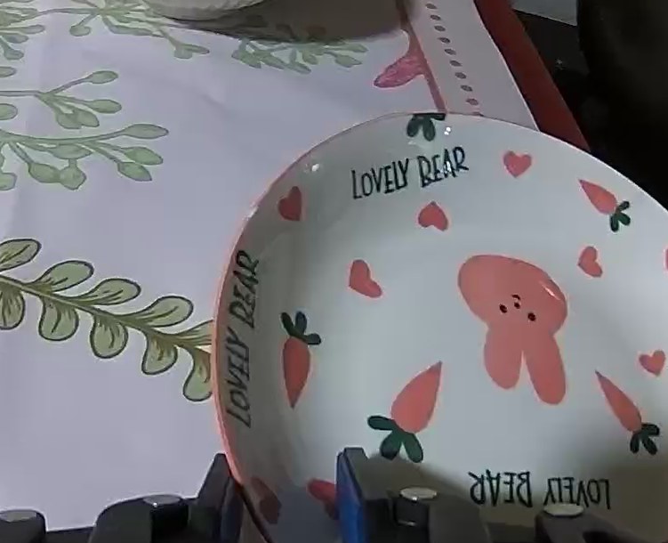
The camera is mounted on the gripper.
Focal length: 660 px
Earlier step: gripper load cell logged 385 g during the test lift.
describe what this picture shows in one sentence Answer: A white plate with a pink rim, pink hearts, carrots and a bunny face sits on a white cloth with green leaf prints, with dark gripper parts along the bottom edge.
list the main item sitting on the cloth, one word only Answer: Plate
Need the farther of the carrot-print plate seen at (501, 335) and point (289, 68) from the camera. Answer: Point (289, 68)
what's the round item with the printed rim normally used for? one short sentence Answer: It's normally used for serving or eating food.
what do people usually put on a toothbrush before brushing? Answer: Toothpaste
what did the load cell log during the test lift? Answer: 385 g
